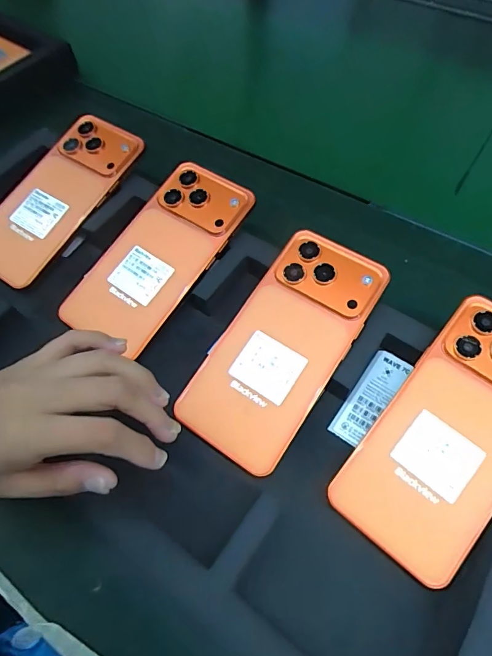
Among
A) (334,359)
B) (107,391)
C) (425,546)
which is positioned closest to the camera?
(107,391)

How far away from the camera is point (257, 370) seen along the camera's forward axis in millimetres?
268

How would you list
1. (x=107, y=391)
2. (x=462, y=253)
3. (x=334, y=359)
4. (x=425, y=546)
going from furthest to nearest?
(x=462, y=253)
(x=334, y=359)
(x=425, y=546)
(x=107, y=391)

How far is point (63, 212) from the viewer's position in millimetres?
341

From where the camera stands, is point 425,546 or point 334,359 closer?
point 425,546

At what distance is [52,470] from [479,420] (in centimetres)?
23.5

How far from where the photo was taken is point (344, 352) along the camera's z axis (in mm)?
265

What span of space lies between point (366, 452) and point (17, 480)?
18.6 cm

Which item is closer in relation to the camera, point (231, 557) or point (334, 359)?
point (231, 557)

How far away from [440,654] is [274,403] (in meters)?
0.147

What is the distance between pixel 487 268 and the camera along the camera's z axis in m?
0.323

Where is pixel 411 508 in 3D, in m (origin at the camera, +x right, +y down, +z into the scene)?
(0.093, 0.101, 0.230)

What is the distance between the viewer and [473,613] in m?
0.204

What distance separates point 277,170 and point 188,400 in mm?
257

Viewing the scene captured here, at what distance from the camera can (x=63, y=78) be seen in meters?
0.468

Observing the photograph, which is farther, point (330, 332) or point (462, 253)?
point (462, 253)

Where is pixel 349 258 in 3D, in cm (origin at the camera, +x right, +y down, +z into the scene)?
(7.2, -4.8, 28.4)

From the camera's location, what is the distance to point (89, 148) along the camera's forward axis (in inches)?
14.08

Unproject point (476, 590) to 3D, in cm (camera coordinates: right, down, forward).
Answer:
(11.7, 13.3, 20.8)

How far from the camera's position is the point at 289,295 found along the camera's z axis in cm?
28.4

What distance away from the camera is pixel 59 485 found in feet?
0.637

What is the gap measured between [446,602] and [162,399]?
180mm

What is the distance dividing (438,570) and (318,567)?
0.062 metres
